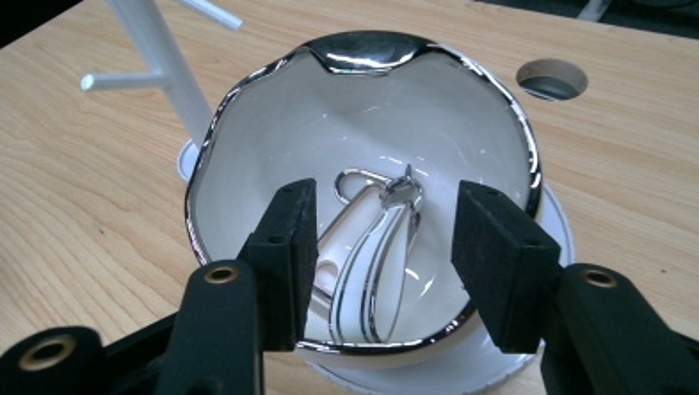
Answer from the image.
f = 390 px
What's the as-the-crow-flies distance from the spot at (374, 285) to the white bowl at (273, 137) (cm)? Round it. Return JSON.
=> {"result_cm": 9}
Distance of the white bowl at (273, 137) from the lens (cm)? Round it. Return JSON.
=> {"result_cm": 19}
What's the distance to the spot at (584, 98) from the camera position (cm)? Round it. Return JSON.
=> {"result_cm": 27}
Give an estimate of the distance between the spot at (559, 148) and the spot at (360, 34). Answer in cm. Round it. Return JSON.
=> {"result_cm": 17}
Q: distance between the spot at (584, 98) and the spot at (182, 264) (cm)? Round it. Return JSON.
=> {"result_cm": 29}
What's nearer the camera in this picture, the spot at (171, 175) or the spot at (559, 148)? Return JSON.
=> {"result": "spot at (559, 148)"}
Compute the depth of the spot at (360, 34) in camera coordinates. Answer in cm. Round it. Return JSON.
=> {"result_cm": 14}
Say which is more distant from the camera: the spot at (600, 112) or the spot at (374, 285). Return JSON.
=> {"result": "spot at (600, 112)"}
